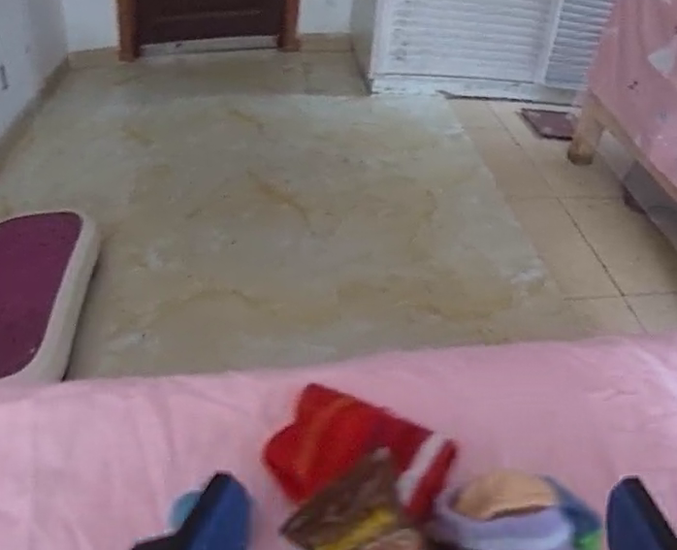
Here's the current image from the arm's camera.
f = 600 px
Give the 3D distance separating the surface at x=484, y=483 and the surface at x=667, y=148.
~66.5 inches
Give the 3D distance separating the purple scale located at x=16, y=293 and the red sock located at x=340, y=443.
~49.8 inches
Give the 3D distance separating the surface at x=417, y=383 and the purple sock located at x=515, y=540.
~4.7 inches
